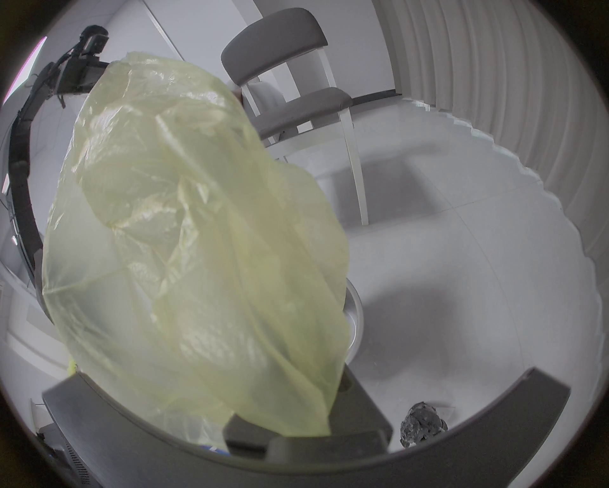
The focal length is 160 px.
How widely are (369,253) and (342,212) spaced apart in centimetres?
23.2

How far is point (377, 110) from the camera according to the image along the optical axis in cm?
124.3

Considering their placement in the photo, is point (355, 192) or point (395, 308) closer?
point (395, 308)

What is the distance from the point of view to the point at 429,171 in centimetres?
61.8

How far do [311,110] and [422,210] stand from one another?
1.748 ft

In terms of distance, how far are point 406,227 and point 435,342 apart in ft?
1.258

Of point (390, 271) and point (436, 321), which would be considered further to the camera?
point (390, 271)

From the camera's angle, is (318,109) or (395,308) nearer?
(318,109)

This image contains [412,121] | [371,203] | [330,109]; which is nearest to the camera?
[330,109]

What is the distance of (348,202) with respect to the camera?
0.708m

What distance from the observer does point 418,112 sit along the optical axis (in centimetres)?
98.9

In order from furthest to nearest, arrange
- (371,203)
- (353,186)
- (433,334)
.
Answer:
1. (353,186)
2. (371,203)
3. (433,334)

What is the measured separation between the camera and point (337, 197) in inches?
29.56

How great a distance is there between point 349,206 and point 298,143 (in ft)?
1.281

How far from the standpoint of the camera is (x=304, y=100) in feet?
1.242

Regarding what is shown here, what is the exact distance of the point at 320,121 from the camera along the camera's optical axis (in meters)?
0.331

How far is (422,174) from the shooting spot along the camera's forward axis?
62.7 cm

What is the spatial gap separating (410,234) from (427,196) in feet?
0.697

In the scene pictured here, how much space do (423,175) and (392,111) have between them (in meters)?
1.071

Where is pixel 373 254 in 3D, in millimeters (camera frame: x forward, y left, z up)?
(534, -238, -35)

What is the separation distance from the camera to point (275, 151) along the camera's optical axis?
15.80 inches

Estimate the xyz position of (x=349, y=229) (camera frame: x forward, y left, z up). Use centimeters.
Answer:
(63.0, -17.9, 5.9)

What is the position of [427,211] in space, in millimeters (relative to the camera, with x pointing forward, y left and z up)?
(528, -472, 123)
